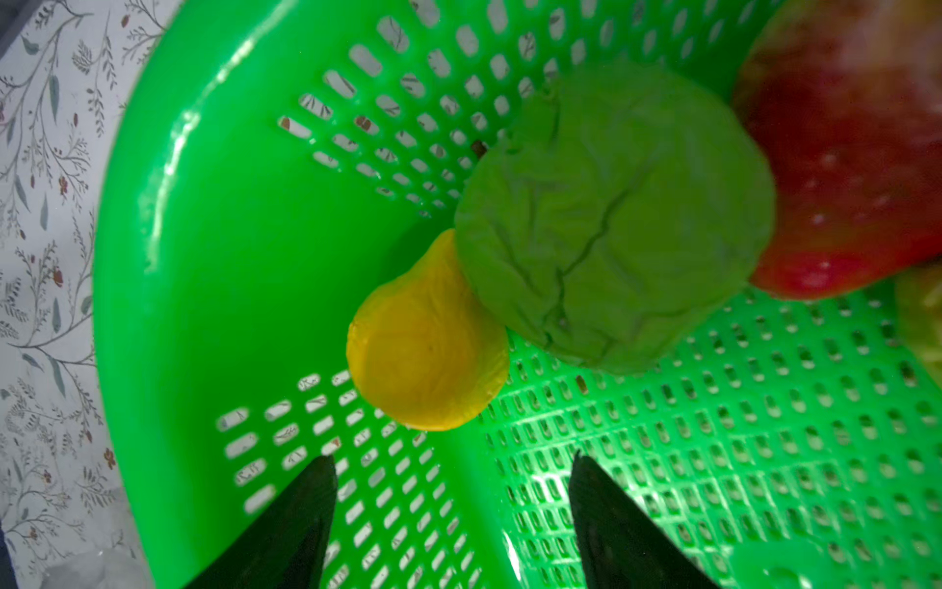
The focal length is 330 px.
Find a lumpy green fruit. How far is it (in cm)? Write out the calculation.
Pixel: (613, 217)
Opposite edges: (507, 132), (727, 298)
Apparent size = sqrt((727 - 507)^2 + (298 - 132)^2) = 276 px
Actual size ≈ 5.2 cm
Depth = focal length * actual size / apparent size = 330 * 5.2 / 276 = 6.2 cm
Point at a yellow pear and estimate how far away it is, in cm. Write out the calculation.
Pixel: (427, 342)
Opposite edges: (391, 281), (465, 422)
Apparent size = sqrt((465 - 391)^2 + (422 - 281)^2) = 159 px
Actual size ≈ 4.7 cm
Depth = focal length * actual size / apparent size = 330 * 4.7 / 159 = 9.8 cm
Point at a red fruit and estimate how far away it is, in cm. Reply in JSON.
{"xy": [839, 93], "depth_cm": 6.3}
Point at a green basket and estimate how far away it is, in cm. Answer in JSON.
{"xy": [289, 170], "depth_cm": 8.1}
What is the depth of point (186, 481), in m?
0.081
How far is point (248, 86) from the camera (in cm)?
6.2
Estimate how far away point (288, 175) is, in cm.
8.2
